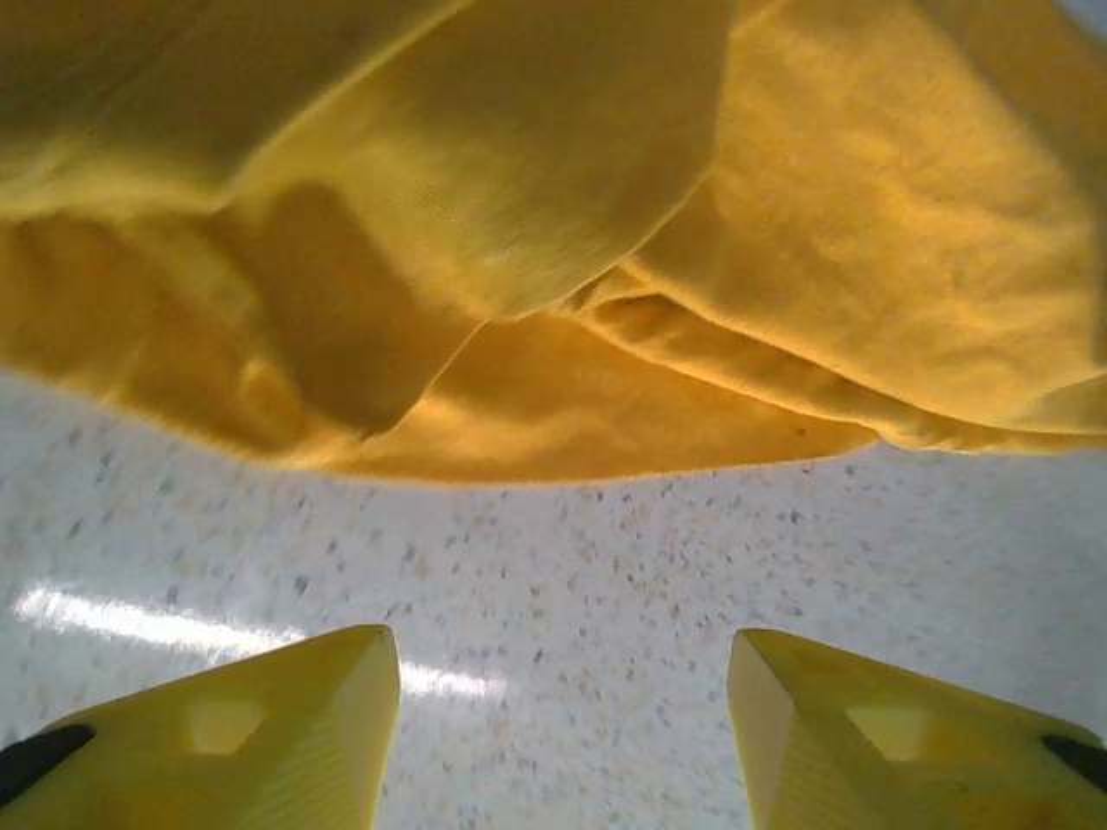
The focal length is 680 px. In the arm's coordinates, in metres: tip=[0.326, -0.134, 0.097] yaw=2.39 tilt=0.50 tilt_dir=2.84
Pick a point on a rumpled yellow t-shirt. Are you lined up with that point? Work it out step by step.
Rumpled yellow t-shirt: at (571, 242)
Spot straight below the gripper: (416, 475)
Offset right in the image: about 0.019 m
Offset up in the image: about 0.055 m
Image right, in the arm's axes = (cos(yaw), sin(yaw)) = (cos(2.39), sin(2.39)) = (-0.731, 0.683)
Image up, in the arm's axes = (-sin(yaw), cos(yaw)) = (-0.683, -0.731)
Move = offset right * image right + offset up * image up = 0.019 * (-0.731, 0.683) + 0.055 * (-0.683, -0.731) = (-0.051, -0.027) m
Goal = tip + move = (0.326, -0.134) + (-0.051, -0.027) = (0.275, -0.161) m
Length of the move = sqrt((-0.051)^2 + (-0.027)^2) = 0.058 m
Lined up (within 0.02 m)? 0.058 >= 0.02, so no
